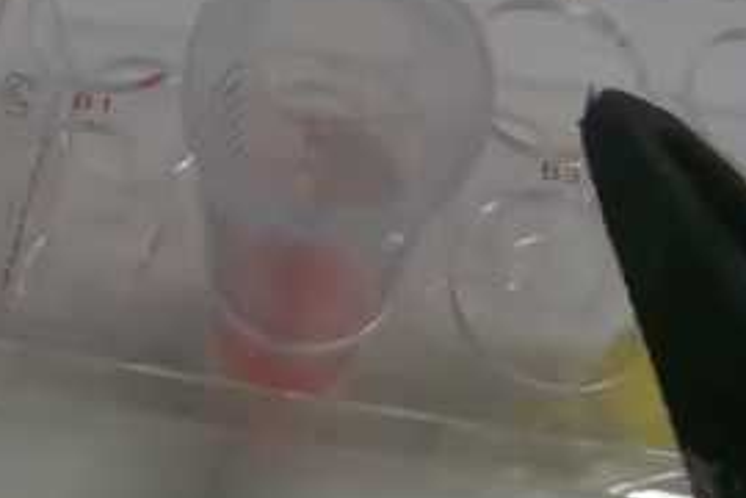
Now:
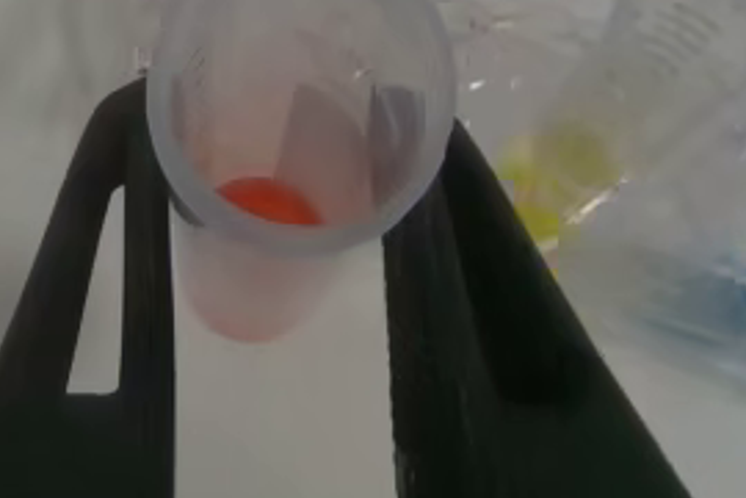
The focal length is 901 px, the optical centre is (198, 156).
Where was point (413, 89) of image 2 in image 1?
moved
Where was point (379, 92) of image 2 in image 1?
moved
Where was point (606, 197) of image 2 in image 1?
out of view
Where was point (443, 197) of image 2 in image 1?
on the gripper
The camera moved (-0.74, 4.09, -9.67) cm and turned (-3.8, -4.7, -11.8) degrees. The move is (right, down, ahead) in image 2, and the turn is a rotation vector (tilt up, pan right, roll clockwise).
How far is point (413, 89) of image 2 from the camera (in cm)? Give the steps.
Same point in image 1: it moved, so can't triangulate
Estimated depth ≈ 10.4 cm
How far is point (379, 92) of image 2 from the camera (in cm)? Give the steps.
Same point in image 1: it moved, so can't triangulate
Estimated depth ≈ 11.2 cm
